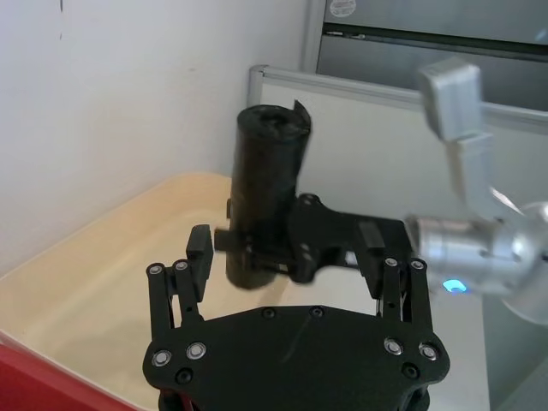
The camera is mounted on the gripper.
the spot at (248, 246) range from camera - 24 cm
far object the spot at (173, 107) vs the spot at (402, 352) - the spot at (173, 107)
the spot at (168, 376) or the spot at (209, 204) in front - the spot at (168, 376)
line length the spot at (168, 376) to the spot at (66, 322) - 37 cm
sensor-to-spot at (107, 205) distance - 48 cm
the spot at (66, 322) depth - 39 cm
